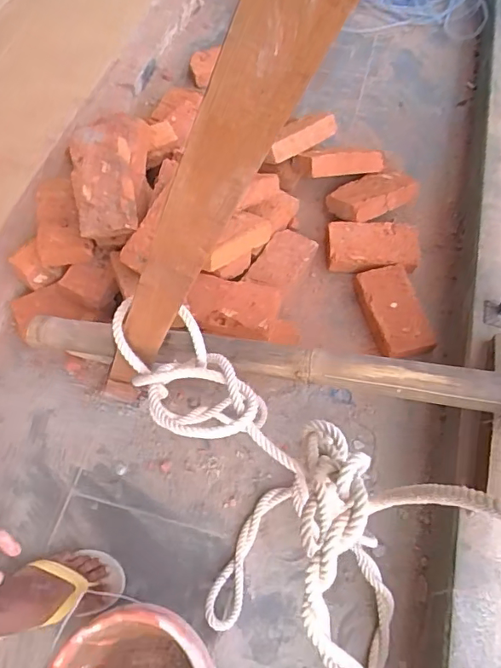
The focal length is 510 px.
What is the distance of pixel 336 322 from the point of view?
3.472 feet

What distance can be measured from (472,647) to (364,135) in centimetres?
106.2

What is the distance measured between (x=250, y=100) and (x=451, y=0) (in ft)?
4.656

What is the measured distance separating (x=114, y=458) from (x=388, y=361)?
0.531 m

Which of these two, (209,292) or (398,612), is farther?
(209,292)

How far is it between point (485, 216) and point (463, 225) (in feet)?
0.356

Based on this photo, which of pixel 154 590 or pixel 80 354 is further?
pixel 80 354

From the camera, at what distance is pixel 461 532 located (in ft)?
2.478

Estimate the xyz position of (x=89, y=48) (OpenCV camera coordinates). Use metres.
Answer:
(-0.445, -0.790, 1.427)

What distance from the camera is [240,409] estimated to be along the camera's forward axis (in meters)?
0.642

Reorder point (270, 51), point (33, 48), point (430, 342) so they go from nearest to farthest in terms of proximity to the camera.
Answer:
point (270, 51) → point (430, 342) → point (33, 48)

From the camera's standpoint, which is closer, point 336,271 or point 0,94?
point 336,271

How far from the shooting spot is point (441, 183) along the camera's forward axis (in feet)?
4.003

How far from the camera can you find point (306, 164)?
116.2cm

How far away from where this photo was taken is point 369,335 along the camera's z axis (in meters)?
1.028

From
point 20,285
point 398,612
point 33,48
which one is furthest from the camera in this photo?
point 33,48

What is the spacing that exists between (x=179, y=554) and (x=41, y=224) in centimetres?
69.4

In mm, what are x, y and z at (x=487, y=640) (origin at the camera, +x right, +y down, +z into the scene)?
(317, 409, 688)

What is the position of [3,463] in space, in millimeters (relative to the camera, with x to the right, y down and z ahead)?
(-468, 247, 978)

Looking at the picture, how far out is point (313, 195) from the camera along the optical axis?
3.858 ft

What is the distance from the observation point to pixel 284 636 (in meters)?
0.808

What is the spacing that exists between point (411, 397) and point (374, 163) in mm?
605

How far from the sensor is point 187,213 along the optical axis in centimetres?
45.4
